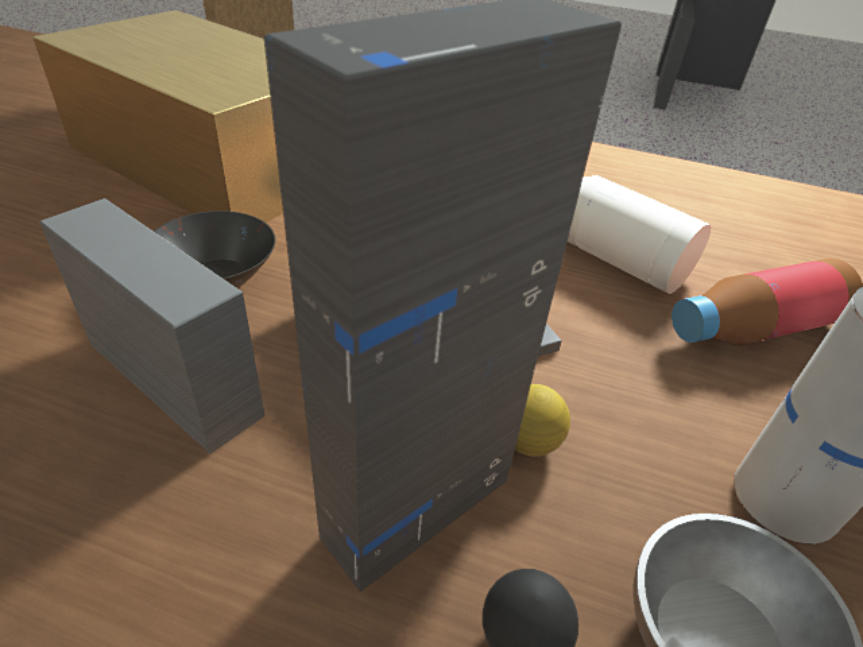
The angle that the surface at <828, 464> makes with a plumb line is 0 deg.
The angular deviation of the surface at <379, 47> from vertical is 90 deg.
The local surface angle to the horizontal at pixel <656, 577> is 51 deg.
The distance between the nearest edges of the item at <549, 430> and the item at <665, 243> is 15.9cm.
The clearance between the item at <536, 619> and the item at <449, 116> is 4.1cm.
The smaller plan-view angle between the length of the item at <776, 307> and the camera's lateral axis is 20 deg.
